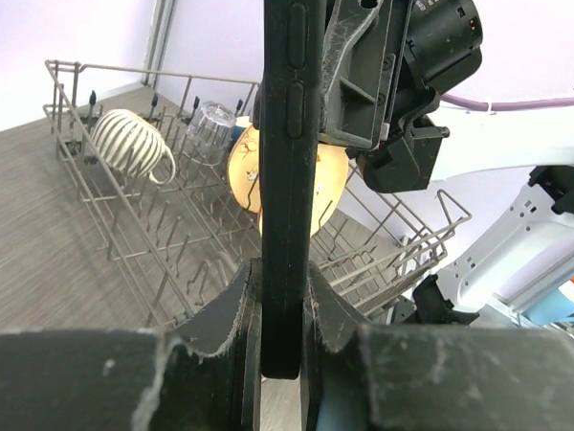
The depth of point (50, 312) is 43.6 cm.
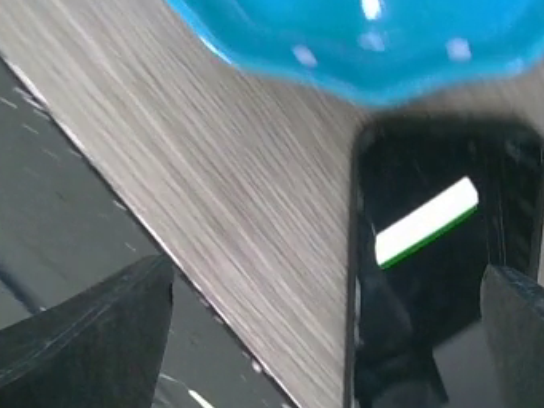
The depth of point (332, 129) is 24.2 cm.
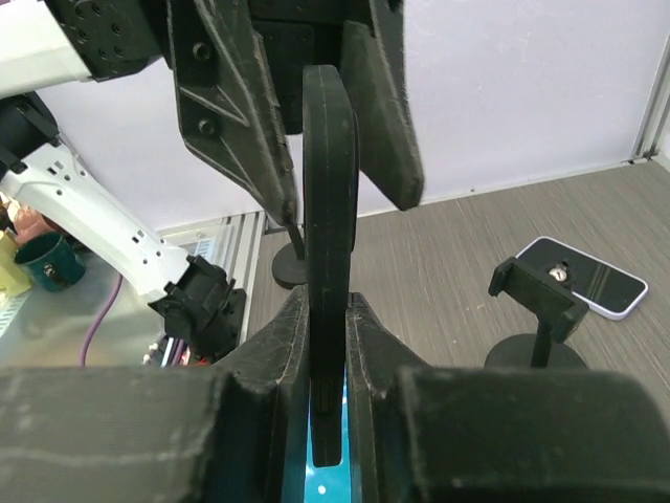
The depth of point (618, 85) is 67.5 cm.
